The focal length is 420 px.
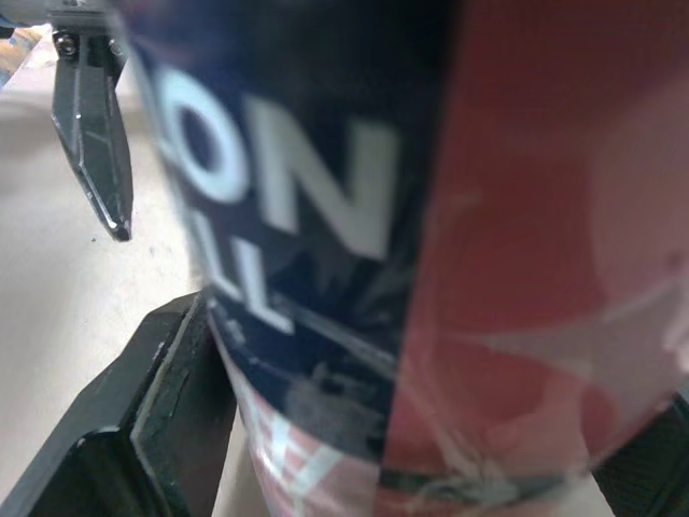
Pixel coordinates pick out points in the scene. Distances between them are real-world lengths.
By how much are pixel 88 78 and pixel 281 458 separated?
0.427 feet

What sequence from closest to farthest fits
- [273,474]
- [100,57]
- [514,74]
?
[514,74], [273,474], [100,57]

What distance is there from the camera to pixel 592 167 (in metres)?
0.053

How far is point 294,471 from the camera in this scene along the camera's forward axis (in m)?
0.064

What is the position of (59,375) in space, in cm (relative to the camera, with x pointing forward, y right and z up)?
(12.1, -8.3, -3.4)

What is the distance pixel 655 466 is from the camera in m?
0.063

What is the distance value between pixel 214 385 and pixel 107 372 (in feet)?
0.056

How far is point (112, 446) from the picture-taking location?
0.054m

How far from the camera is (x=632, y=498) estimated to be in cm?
6.6

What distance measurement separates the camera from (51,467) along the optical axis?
0.052m

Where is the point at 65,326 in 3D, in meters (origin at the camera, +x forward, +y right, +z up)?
(0.133, -0.090, -0.021)

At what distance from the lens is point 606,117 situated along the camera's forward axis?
0.165 ft

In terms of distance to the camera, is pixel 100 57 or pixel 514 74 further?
pixel 100 57

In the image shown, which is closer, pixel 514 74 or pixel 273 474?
pixel 514 74

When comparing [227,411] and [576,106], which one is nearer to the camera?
[576,106]

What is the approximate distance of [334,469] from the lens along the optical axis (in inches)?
2.38

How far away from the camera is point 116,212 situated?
119mm

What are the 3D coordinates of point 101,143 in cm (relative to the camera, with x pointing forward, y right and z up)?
(11.8, -7.0, 3.3)

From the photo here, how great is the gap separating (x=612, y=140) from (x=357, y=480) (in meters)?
0.057

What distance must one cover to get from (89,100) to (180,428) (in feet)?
0.366

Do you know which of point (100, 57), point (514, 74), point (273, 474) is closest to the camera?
point (514, 74)
